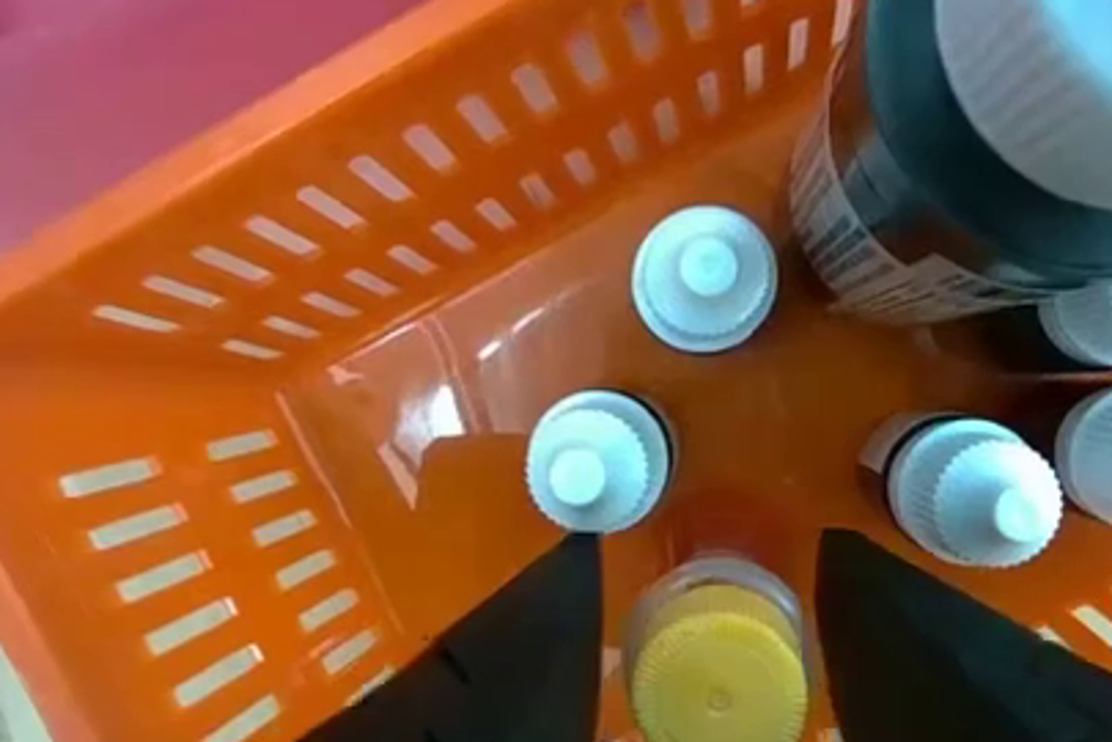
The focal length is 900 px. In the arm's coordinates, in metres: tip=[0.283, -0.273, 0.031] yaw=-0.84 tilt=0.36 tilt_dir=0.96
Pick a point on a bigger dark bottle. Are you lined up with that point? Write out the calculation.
Bigger dark bottle: at (1061, 103)
Spot straight below the gripper: (731, 578)
Offset right in the picture ≈ 0.018 m
Offset up in the picture ≈ 0.039 m
Picture right, in the arm's axes = (cos(yaw), sin(yaw)) = (cos(-0.84), sin(-0.84)) = (0.667, -0.745)
Picture up, in the arm's axes = (-sin(yaw), cos(yaw)) = (0.745, 0.667)
Move = offset right × picture right + offset up × picture up = 0.018 × (0.667, -0.745) + 0.039 × (0.745, 0.667) = (0.041, 0.013) m
Target = tip + move = (0.283, -0.273) + (0.041, 0.013) = (0.324, -0.260) m
Distance to move = √(0.041² + 0.013²) = 0.043 m
Lined up (within 0.02 m)? 0.043 ≥ 0.02, so no
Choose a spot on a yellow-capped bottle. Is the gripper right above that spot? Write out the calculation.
Yellow-capped bottle: at (715, 693)
Spot straight below the gripper: (731, 578)
Offset right in the picture ≈ -0.001 m
Offset up in the picture ≈ -0.004 m
Picture right, in the arm's axes = (cos(yaw), sin(yaw)) = (cos(-0.84), sin(-0.84)) = (0.667, -0.745)
Picture up, in the arm's axes = (-sin(yaw), cos(yaw)) = (0.745, 0.667)
Move = offset right × picture right + offset up × picture up = -0.001 × (0.667, -0.745) + (-0.004) × (0.745, 0.667) = (-0.004, -0.002) m
Target = tip + move = (0.283, -0.273) + (-0.004, -0.002) = (0.279, -0.275) m
Distance to move = √((-0.004)² + (-0.002)²) = 0.004 m
Lined up (within 0.02 m)? 0.004 < 0.02, so yes
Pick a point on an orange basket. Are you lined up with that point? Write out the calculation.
Orange basket: at (182, 350)
Spot straight below the gripper: (731, 578)
Offset right in the picture ≈ -0.074 m
Offset up in the picture ≈ 0.029 m
Picture right, in the arm's axes = (cos(yaw), sin(yaw)) = (cos(-0.84), sin(-0.84)) = (0.667, -0.745)
Picture up, in the arm's axes = (-sin(yaw), cos(yaw)) = (0.745, 0.667)
Move = offset right × picture right + offset up × picture up = -0.074 × (0.667, -0.745) + 0.029 × (0.745, 0.667) = (-0.028, 0.074) m
Target = tip + move = (0.283, -0.273) + (-0.028, 0.074) = (0.255, -0.199) m
Distance to move = √((-0.028)² + 0.074²) = 0.079 m
Lined up (within 0.02 m)? 0.079 ≥ 0.02, so no
